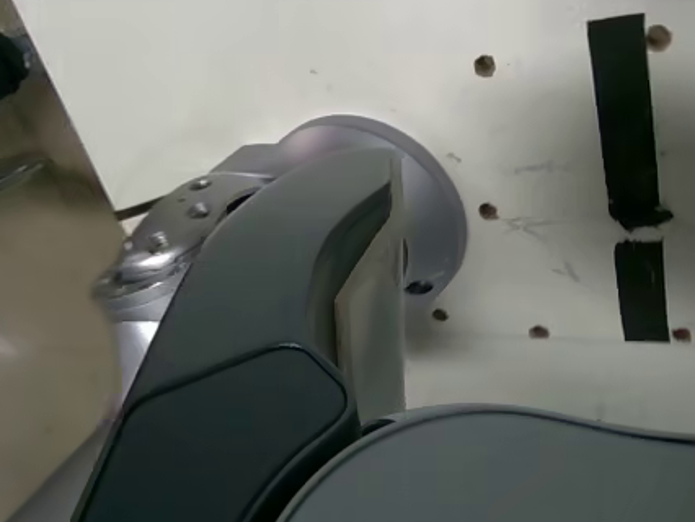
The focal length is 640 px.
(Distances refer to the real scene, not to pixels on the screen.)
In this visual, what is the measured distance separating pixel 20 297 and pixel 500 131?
76.48 inches

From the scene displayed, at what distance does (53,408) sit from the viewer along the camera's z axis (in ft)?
7.231

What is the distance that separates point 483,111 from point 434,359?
0.144 metres

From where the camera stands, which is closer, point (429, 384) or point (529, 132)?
point (529, 132)

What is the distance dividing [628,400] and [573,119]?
14.6 centimetres

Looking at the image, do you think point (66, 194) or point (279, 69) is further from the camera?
point (66, 194)

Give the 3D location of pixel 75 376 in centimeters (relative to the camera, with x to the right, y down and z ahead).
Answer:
(-84.0, 35.5, 202.3)

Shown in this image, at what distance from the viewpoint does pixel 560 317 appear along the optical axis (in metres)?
0.294

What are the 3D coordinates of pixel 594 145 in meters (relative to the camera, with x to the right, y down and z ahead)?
(0.096, -0.045, 0.241)

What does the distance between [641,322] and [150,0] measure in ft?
0.864

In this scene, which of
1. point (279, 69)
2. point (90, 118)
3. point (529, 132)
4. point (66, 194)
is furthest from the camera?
point (66, 194)

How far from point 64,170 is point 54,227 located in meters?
0.205

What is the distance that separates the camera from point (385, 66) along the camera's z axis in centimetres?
26.0

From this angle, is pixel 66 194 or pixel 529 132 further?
pixel 66 194

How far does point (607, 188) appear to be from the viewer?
24.9 cm

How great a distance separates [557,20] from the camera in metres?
0.222

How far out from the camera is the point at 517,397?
0.332 m

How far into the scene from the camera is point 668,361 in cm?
28.2

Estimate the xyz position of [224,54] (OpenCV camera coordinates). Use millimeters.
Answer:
(-56, -94, 289)

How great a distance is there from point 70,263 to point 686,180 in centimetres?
169.7

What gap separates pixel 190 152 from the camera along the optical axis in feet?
1.087

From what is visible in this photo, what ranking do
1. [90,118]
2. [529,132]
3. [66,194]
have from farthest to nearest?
[66,194]
[90,118]
[529,132]

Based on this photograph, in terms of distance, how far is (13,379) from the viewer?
7.256 ft
